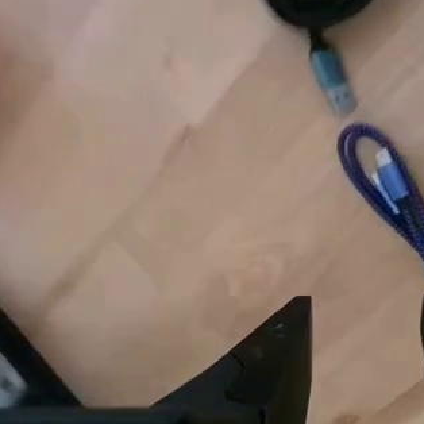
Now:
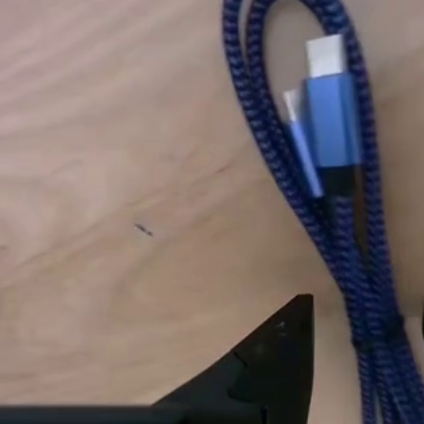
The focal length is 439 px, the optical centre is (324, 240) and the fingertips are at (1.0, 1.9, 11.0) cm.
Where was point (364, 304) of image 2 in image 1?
out of view
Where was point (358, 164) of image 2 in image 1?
[409, 194]
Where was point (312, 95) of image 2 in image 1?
[382, 174]
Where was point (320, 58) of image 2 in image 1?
[381, 159]
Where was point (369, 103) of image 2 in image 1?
[406, 170]
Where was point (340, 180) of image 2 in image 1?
[404, 203]
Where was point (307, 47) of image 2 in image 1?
[375, 156]
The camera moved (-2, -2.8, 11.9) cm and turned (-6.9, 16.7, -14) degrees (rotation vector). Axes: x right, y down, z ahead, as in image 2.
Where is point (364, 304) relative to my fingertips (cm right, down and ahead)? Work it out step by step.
Same point in image 1: out of view, so can't triangulate
Estimated depth ~ 10.8 cm
Right of the camera = (x - centre x) * depth / focal length = (364 - 324) * 10.8 / 439 = 1.0 cm
Down from the camera = (y - centre y) * depth / focal length = (304 - 240) * 10.8 / 439 = 1.6 cm
Offset = (right, down, depth) - fingertips = (1.0, 1.6, 10.8) - (1.0, 1.9, 11.0) = (0.0, -0.3, -0.2) cm
Would closing now pinch that exact spot? yes
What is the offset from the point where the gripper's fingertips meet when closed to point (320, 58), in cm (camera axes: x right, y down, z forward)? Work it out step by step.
Same point in image 1: (381, 159)
Lens distortion: small
Without the rotation = (381, 159) rotated by (6.9, -16.7, 14) degrees = (278, 104)
Shift in y = 104 - 58 = 46 px
Pixels from centre = 104 - 240 = -136 px
Depth = (focal length * move down - pixels from centre * move ahead) / shift = (439 * (-2.8) - (-136) * 11.9) / 46 = (-1229.2 - (-1618.4)) / 46 = 389.2 / 46 = 8.5 cm
Right of the camera = (x - centre x) * depth / focal length = (320 - 324) * 8.5 / 439 = -0.1 cm
Down from the camera = (y - centre y) * depth / focal length = (58 - 240) * 8.5 / 439 = -3.5 cm
Offset = (right, down, depth) - fingertips = (-0.1, -3.5, 8.5) - (1.0, 1.9, 11.0) = (-1.1, -5.4, -2.5) cm
Would closing now pinch that exact spot? no
